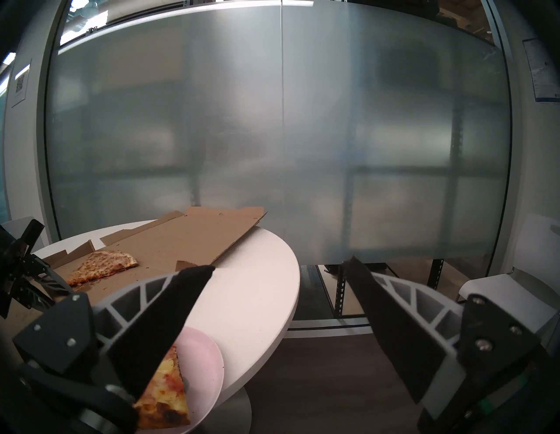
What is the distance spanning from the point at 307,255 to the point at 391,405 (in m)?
0.786

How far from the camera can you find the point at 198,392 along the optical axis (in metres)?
0.209

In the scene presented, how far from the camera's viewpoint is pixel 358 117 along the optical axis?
90.6 cm

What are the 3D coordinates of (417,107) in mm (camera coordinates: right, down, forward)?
(649, -487, 884)

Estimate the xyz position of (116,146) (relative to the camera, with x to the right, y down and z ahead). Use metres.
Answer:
(-0.798, -0.329, 0.958)

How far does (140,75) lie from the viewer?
87.3 cm

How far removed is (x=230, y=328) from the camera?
0.330m

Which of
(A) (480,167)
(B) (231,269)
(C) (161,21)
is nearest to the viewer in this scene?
(B) (231,269)

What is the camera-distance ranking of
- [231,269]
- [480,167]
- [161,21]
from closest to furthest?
1. [231,269]
2. [161,21]
3. [480,167]

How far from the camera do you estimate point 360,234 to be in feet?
3.458

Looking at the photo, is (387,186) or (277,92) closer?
(277,92)

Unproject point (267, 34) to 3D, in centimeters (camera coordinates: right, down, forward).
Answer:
(-4.2, -77.1, 82.7)

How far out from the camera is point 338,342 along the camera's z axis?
112.3cm

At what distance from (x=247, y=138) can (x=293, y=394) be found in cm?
117.3

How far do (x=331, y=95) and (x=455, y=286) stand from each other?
1632 mm

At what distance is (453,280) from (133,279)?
2.043 meters

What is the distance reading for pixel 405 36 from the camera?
80.1cm

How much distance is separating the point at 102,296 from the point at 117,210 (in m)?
0.838

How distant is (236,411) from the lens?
2.327ft

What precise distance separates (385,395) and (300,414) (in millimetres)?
393

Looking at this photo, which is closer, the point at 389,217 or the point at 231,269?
the point at 231,269

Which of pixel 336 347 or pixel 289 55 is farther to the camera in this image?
pixel 336 347

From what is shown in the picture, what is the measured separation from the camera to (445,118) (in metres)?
0.891
